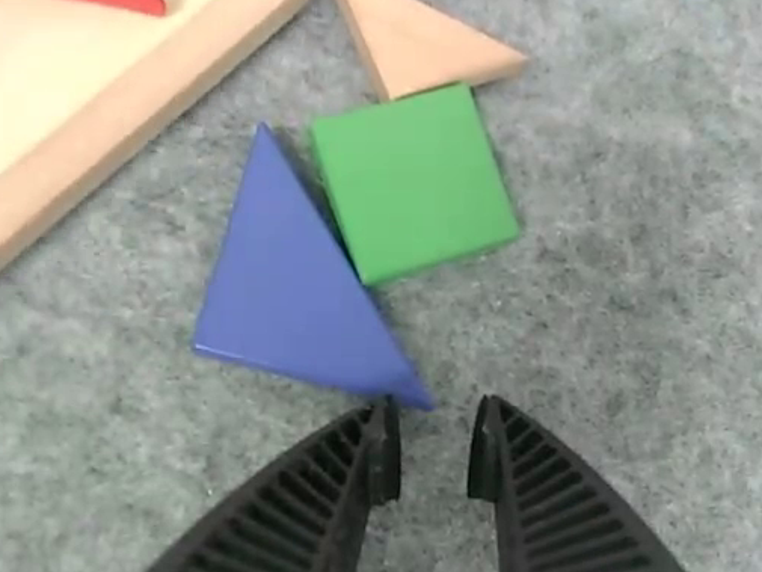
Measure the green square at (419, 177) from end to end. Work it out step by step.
Physical span: about 3.7 cm
Endpoints: (332, 207), (492, 154)
Span in the image = sqrt((492 - 332)^2 + (207 - 154)^2) = 169 px
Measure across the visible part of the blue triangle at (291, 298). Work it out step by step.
Physical span: about 3.3 cm
Endpoints: (200, 353), (348, 264)
Span in the image = sqrt((348 - 200)^2 + (353 - 264)^2) = 173 px
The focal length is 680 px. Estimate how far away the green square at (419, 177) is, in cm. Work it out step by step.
Distance = focal length * physical span / span in the image = 680 * 3.7 / 169 = 14.9 cm
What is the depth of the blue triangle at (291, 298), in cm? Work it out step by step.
Distance = focal length * physical span / span in the image = 680 * 3.3 / 173 = 13.0 cm
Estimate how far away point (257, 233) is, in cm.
13.6
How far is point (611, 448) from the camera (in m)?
0.156
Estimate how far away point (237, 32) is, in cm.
14.0
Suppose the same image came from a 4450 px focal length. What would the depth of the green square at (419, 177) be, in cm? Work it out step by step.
Distance = focal length * physical span / span in the image = 4450 * 3.7 / 169 = 97.4 cm
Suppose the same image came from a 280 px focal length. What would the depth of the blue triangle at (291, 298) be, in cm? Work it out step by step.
Distance = focal length * physical span / span in the image = 280 * 3.3 / 173 = 5.3 cm
